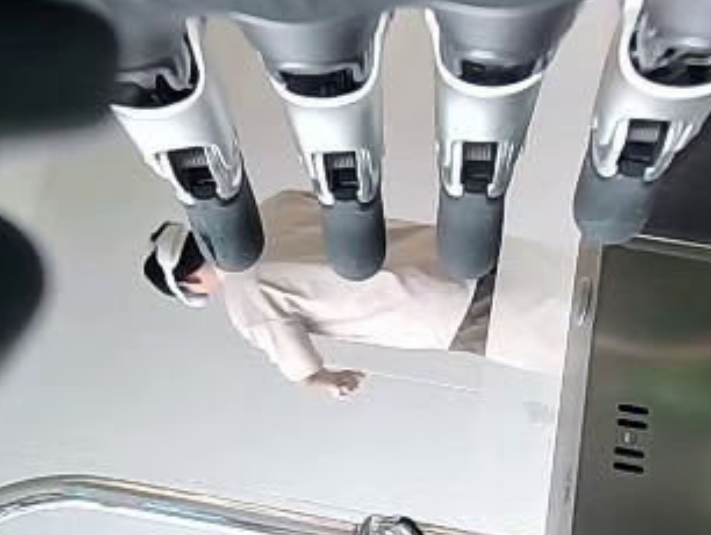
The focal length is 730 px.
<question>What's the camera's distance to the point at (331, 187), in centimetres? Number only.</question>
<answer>15.8</answer>
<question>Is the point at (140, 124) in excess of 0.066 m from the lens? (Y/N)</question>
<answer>Y</answer>
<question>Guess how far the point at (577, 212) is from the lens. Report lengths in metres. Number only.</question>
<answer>0.167</answer>
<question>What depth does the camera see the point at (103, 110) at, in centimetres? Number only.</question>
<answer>7.5</answer>
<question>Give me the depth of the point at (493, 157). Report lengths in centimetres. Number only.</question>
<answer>14.8</answer>
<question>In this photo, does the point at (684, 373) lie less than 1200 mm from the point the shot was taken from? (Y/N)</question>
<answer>Y</answer>
